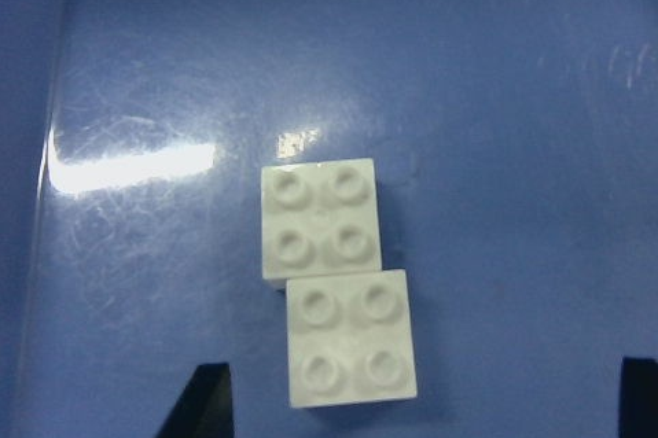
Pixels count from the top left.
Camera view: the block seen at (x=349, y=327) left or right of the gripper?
left
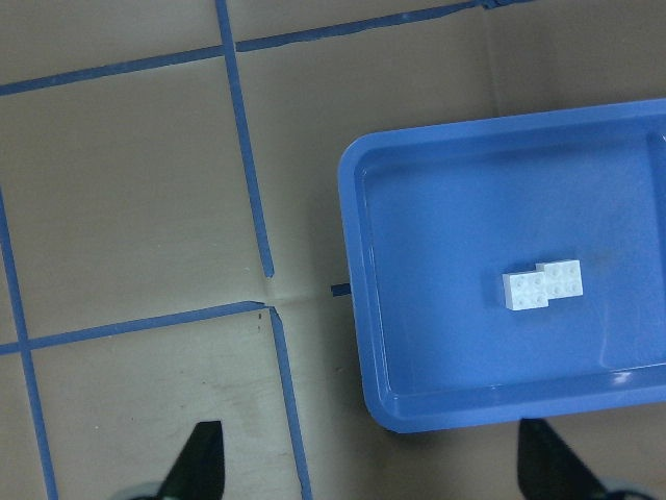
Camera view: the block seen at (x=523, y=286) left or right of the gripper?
right
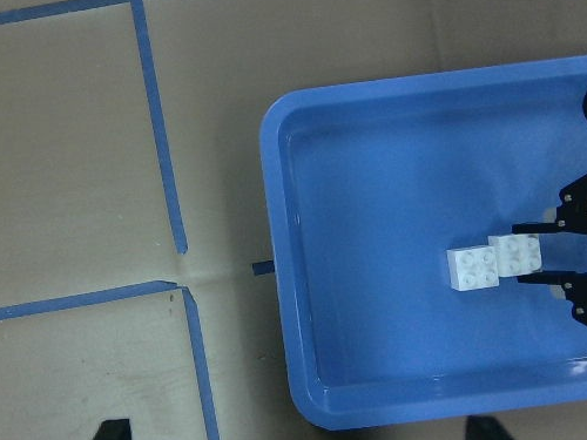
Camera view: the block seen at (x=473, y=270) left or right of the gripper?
right
